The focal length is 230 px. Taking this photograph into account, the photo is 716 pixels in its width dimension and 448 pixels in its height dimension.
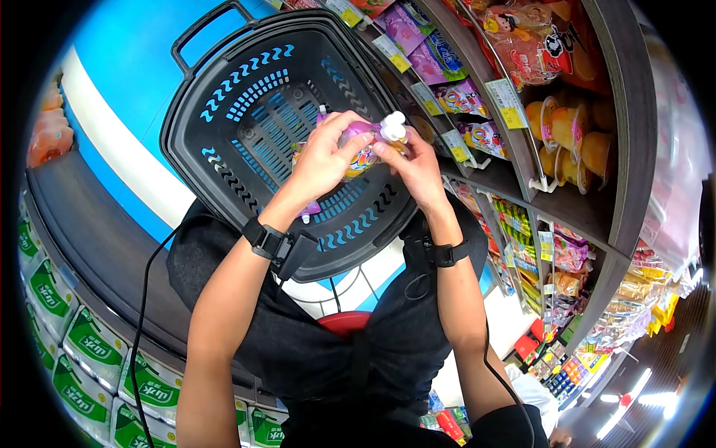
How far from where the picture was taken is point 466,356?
301mm

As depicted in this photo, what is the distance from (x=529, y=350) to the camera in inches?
92.91

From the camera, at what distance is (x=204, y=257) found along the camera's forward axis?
246 millimetres

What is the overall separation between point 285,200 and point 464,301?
293 millimetres

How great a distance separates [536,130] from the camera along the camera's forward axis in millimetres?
267

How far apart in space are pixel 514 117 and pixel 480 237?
224mm

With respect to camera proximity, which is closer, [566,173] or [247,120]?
[566,173]

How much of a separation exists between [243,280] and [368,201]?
1.310 ft

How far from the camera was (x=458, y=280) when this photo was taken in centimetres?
32.4

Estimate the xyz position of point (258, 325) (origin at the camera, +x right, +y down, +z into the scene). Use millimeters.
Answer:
(-163, 139, 289)

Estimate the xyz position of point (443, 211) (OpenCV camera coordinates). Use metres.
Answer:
(0.103, -0.028, 0.304)

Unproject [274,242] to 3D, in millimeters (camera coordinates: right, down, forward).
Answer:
(-109, 13, 246)

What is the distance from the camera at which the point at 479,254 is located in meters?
0.382

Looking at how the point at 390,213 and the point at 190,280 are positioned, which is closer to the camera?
the point at 190,280

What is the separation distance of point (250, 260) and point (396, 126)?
0.228 meters

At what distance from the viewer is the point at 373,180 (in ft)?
1.995

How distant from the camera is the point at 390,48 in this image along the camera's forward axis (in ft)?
1.048

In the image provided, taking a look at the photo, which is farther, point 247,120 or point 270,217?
point 247,120

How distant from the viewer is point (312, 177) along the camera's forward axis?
0.249 metres

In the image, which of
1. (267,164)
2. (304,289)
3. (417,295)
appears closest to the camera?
(417,295)

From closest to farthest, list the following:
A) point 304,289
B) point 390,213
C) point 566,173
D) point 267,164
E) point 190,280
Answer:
1. point 190,280
2. point 566,173
3. point 390,213
4. point 267,164
5. point 304,289

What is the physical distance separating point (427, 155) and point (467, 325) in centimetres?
27.1

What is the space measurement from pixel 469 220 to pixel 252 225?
360 mm
